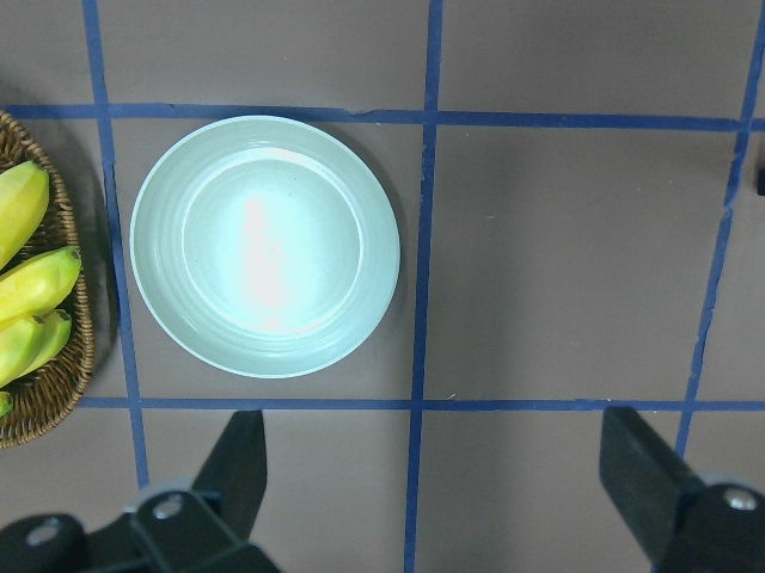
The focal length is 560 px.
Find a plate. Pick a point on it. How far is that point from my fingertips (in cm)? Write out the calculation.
Where the fingertips would meet: at (432, 420), depth: about 15.9 cm
Plate: at (267, 250), depth: about 42.7 cm
Forward = object depth - fingertip depth = 42.7 - 15.9 = 26.8 cm
Right of the fingertips: about -10.7 cm
Down from the fingertips: about -6.5 cm
Straight-line distance = sqrt(forward^2 + right^2 + down^2) = sqrt(26.8^2 + (-10.7)^2 + (-6.5)^2) = 29.6 cm
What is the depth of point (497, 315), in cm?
45.6
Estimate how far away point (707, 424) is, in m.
0.493
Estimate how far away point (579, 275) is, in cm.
44.8
